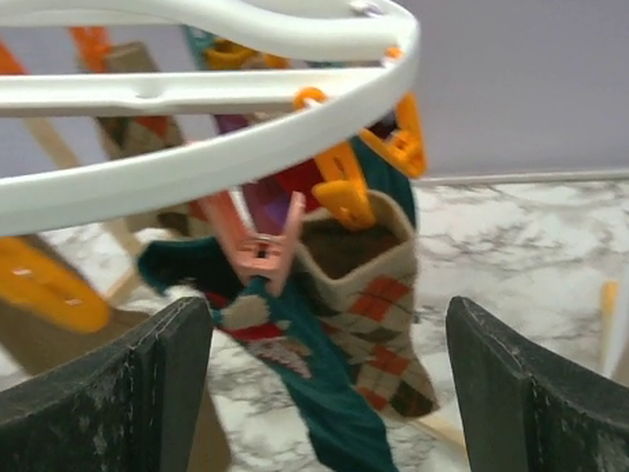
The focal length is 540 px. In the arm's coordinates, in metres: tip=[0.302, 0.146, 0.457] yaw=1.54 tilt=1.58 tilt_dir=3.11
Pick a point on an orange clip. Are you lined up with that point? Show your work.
Orange clip: pixel (344, 195)
Going straight down, the gripper lands: below the image
Offset right in the image: about 0.000 m
Offset up in the image: about 0.068 m
Image right, in the arm's axes = (cos(yaw), sin(yaw)) = (cos(1.54), sin(1.54)) = (0.031, 1.000)
Image up, in the arm's axes = (-sin(yaw), cos(yaw)) = (-1.000, 0.031)
Move = offset right * image right + offset up * image up = 0.000 * (0.031, 1.000) + 0.068 * (-1.000, 0.031) = (-0.068, 0.002) m
New position = tip + move = (0.302, 0.146) + (-0.068, 0.002) = (0.234, 0.148) m
Length of the move = sqrt((-0.068)^2 + 0.002^2) = 0.068 m
Lined up (within 0.02 m)? 0.068 >= 0.02, so no
